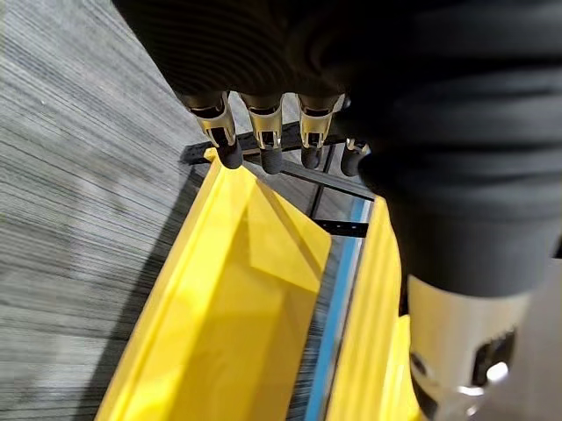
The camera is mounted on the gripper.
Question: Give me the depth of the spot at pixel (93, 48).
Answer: Around 50 centimeters.

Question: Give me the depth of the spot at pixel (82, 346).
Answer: Around 48 centimeters.

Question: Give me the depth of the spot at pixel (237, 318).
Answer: Around 51 centimeters.

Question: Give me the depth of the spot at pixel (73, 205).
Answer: Around 48 centimeters.

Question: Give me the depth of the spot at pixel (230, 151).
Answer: Around 15 centimeters.

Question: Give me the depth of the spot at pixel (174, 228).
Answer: Around 61 centimeters.

